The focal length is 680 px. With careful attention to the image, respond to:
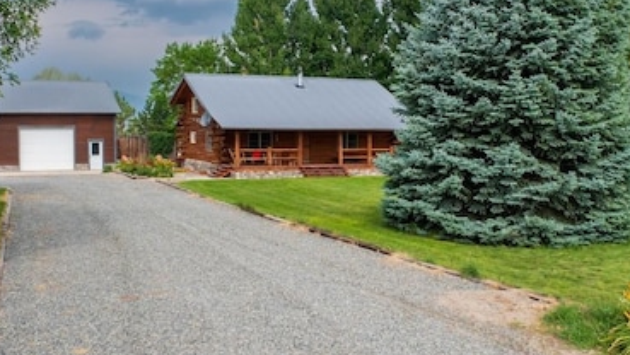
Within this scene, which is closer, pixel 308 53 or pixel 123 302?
pixel 123 302

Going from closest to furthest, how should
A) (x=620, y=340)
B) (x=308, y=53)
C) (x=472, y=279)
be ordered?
(x=620, y=340), (x=472, y=279), (x=308, y=53)

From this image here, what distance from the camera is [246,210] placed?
15837 millimetres

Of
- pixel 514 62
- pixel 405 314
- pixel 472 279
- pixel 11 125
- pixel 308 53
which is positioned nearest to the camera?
pixel 405 314

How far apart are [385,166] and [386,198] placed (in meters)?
1.69

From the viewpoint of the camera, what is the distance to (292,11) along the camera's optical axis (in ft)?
150

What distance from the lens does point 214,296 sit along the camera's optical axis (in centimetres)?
751

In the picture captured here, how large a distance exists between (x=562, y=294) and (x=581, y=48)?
493 cm

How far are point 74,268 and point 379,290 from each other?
410cm

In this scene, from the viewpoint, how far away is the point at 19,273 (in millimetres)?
8667

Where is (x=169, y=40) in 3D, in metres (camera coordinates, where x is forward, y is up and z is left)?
(46.62, 9.41, 9.94)

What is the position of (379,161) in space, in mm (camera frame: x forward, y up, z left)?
(12415, 294, -1179)

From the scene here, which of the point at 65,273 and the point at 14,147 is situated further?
the point at 14,147

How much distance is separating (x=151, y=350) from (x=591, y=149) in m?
8.18

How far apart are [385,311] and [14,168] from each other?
97.7 feet

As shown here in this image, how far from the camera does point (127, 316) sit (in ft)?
21.9

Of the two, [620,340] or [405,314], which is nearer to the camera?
[620,340]

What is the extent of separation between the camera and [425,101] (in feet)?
38.8

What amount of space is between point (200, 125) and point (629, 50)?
21.7m

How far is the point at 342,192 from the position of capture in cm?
2121

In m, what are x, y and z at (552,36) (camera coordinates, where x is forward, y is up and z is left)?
(10.91, 2.24, -3.78)

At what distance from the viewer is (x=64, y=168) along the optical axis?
109 ft

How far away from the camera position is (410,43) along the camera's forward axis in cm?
1236
